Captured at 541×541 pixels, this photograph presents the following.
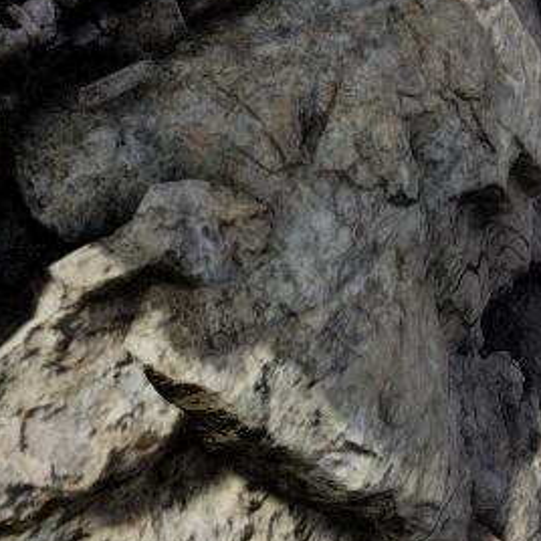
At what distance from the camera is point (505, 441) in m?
7.94

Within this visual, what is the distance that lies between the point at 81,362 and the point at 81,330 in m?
0.20

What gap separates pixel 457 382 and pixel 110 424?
4107 millimetres

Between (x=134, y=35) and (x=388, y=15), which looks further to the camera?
(x=388, y=15)

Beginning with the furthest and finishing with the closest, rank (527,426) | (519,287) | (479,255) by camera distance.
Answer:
(519,287) → (527,426) → (479,255)

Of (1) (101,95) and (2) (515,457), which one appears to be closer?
(1) (101,95)

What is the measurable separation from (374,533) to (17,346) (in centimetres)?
327

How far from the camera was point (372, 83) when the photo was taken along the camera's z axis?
557 centimetres

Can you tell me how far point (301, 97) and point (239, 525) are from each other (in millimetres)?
3166

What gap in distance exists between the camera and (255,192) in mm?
4666

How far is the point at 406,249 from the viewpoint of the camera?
5.59m

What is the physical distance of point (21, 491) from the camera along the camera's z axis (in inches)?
147

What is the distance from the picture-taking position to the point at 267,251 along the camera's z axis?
4.55 meters

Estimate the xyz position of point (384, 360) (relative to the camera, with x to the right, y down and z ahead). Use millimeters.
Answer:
(778, 609, 5010)

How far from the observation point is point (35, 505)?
12.5ft

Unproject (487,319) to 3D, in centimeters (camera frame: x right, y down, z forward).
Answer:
(386, 79, 1292)

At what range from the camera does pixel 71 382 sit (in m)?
3.88

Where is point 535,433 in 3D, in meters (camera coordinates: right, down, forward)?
(3.04, 1.83, 8.60)

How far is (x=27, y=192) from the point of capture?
13.0 feet

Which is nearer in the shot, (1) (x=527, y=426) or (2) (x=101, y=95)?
(2) (x=101, y=95)

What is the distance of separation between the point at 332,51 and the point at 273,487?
3481mm

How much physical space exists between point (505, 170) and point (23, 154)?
468cm

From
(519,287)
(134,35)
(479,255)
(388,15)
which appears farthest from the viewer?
(519,287)
